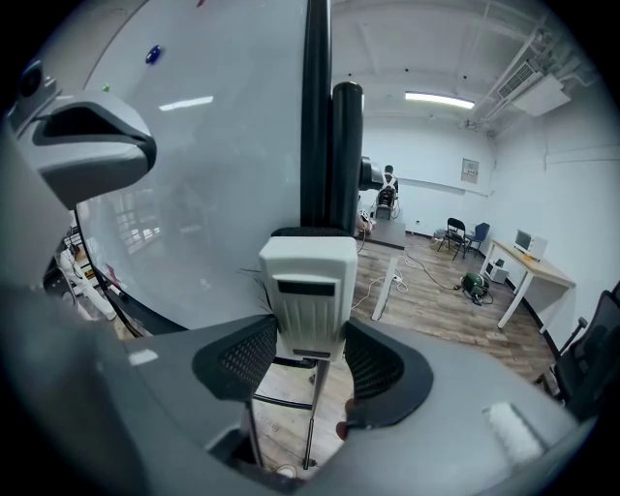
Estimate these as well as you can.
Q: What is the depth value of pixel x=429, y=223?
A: 317cm.
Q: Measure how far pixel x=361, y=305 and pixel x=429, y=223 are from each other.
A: 338cm.
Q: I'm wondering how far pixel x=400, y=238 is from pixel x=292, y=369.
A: 119cm.
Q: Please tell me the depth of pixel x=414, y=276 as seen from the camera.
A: 177cm.
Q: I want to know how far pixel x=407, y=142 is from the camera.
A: 273cm.
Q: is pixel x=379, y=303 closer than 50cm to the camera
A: No.
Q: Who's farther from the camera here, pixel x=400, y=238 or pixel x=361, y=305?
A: Pixel x=361, y=305.
